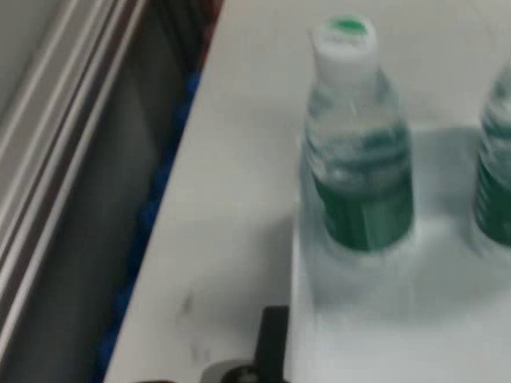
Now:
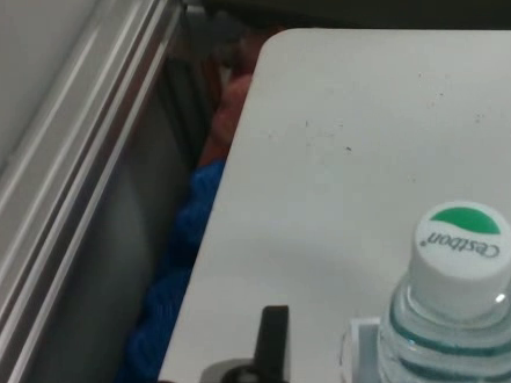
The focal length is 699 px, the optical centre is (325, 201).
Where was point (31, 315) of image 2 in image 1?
[60, 175]
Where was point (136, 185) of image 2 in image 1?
[140, 89]
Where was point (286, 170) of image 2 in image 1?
[259, 50]
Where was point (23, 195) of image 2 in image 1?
[47, 83]
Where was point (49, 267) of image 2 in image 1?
[71, 139]
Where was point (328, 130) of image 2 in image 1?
[293, 18]
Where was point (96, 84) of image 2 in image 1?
out of view
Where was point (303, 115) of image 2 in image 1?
[272, 7]
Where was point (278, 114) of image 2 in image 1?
[252, 6]
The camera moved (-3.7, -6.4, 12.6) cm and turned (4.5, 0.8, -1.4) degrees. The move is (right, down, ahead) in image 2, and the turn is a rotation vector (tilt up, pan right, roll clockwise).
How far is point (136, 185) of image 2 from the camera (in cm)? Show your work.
In image 1: (140, 89)
Lens distortion: small
With the camera's turn undone = (140, 89) rotated by (-4.5, -0.8, 1.4) degrees = (133, 140)
Parallax in y = 140 - 185 = -45 px
Pixels from centre = 140 - 201 = -61 px
Depth = (focal length * move down - pixels from centre * move ahead) / parallax = (699 * (-6.4) - (-61) * 12.6) / (-45) = (-4473.6 - (-768.6)) / (-45) = -3705 / (-45) = 82.3 cm
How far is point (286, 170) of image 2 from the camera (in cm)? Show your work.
In image 1: (259, 50)
Lens distortion: small
With the camera's turn undone = (259, 50) rotated by (-4.5, -0.8, 1.4) degrees = (253, 105)
Parallax in y = 105 - 170 = -65 px
Pixels from centre = 105 - 201 = -96 px
Depth = (focal length * move down - pixels from centre * move ahead) / parallax = (699 * (-6.4) - (-96) * 12.6) / (-65) = (-4473.6 - (-1209.6)) / (-65) = -3264 / (-65) = 50.2 cm
